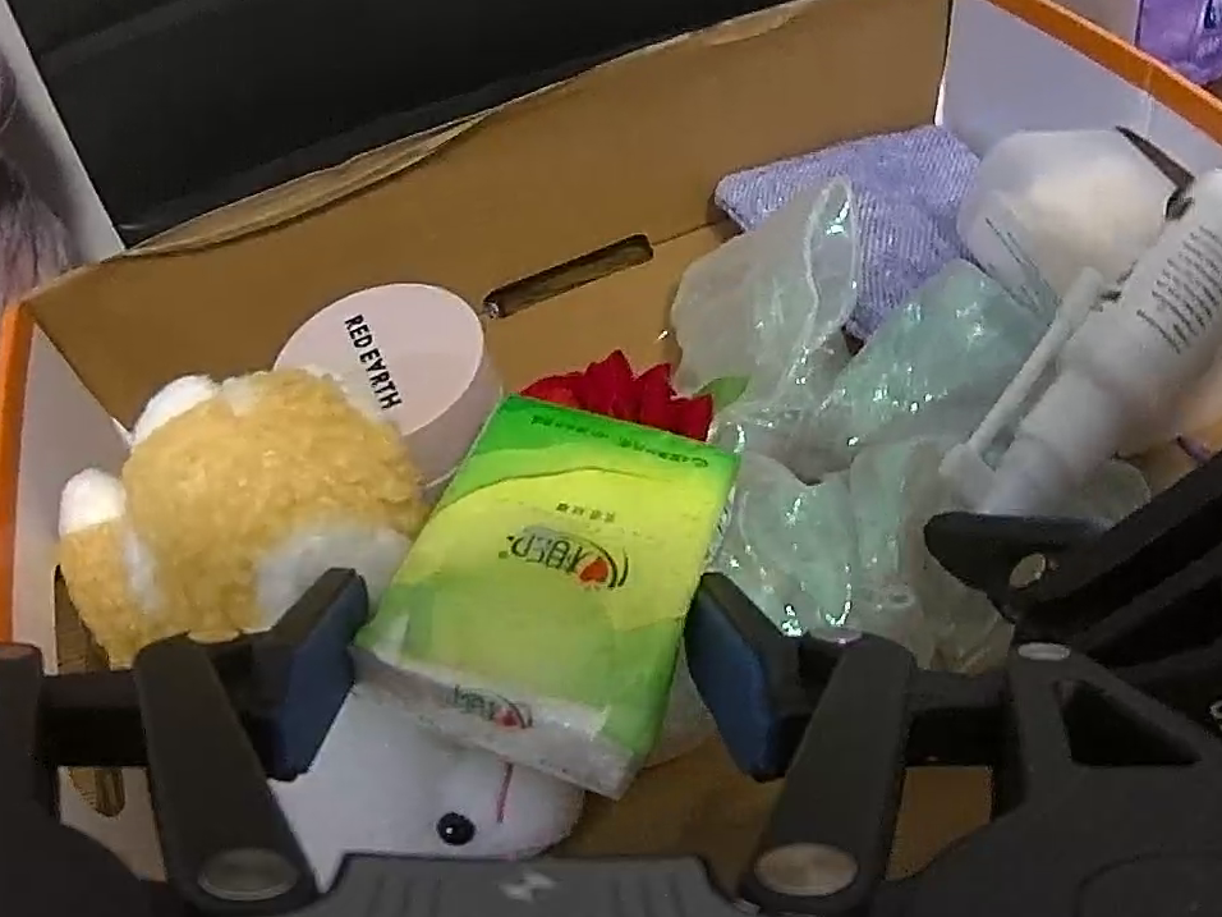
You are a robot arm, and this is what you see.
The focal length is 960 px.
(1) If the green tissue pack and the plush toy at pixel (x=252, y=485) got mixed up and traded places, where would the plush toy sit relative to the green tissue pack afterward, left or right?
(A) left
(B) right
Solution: (B)
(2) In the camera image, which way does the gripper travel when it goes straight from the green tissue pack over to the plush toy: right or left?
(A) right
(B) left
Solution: (B)
